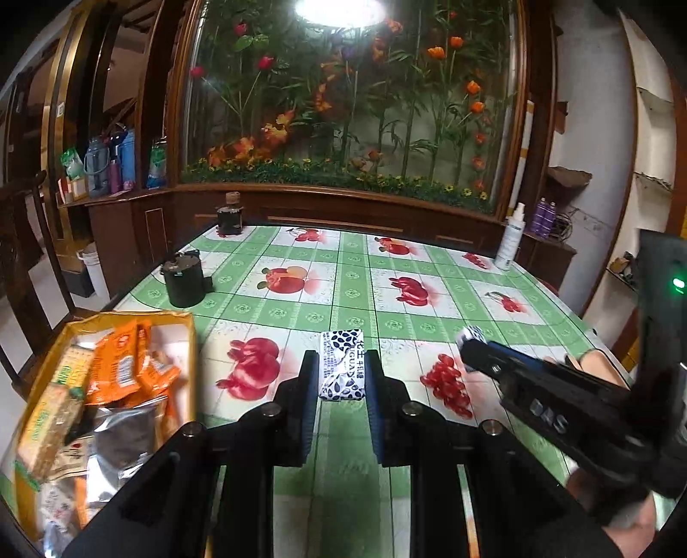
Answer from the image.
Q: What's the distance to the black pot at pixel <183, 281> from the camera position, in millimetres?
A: 300 millimetres
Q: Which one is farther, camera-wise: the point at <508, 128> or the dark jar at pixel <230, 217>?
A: the point at <508, 128>
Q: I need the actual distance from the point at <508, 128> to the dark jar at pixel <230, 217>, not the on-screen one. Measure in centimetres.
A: 146.2 centimetres
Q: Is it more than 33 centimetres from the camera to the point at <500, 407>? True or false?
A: false
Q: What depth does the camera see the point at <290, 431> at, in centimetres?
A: 7.2 centimetres
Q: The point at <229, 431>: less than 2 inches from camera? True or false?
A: false
